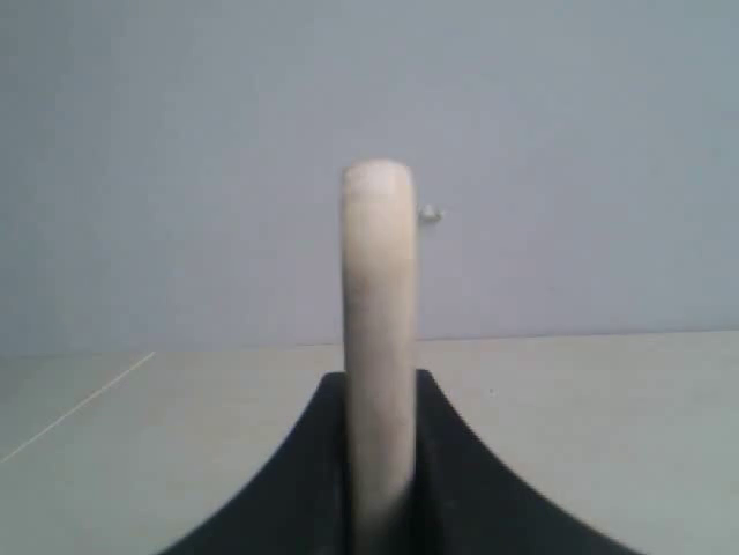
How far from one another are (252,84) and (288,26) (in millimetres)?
73

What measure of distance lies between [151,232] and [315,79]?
1.123 ft

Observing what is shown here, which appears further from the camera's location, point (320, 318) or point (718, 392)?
point (320, 318)

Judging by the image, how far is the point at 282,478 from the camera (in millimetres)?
80

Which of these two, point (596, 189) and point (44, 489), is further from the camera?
point (44, 489)

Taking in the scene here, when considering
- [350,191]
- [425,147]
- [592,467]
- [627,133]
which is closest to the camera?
[350,191]

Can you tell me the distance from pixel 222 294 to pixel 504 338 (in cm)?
35.5

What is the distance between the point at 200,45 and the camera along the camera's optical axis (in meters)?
0.54

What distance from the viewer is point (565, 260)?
0.45 metres

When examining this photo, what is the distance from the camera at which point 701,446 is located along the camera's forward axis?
1.056 feet

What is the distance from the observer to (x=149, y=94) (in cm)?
61.0

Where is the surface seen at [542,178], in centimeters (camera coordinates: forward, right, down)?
(43.1, 13.1, -5.8)

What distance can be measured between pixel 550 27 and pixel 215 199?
39.2 cm

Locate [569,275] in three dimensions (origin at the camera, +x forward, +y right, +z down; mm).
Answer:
(454, 161, 16)

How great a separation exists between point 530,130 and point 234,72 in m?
0.28

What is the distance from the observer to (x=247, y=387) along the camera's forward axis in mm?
605

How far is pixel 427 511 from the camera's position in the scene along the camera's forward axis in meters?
0.08

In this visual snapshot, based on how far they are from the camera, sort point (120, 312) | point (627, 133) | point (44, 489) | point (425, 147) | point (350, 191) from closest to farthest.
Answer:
point (350, 191) → point (627, 133) → point (425, 147) → point (44, 489) → point (120, 312)

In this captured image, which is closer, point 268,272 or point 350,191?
point 350,191

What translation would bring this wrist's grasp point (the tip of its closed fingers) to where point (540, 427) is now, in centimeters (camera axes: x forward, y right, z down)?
(26.4, 11.4, 8.1)

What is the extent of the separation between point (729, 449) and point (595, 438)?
71mm

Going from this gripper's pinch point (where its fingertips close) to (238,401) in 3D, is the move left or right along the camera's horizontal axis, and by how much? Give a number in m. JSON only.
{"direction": "left", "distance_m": 0.134}

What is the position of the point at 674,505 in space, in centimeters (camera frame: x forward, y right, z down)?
(29.3, 15.7, 12.7)

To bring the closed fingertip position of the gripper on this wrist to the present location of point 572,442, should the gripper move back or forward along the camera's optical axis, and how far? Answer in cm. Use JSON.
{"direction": "forward", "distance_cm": 24.1}

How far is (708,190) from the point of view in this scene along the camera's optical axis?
377mm

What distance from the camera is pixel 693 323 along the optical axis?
421mm

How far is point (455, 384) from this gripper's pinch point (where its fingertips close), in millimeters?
362
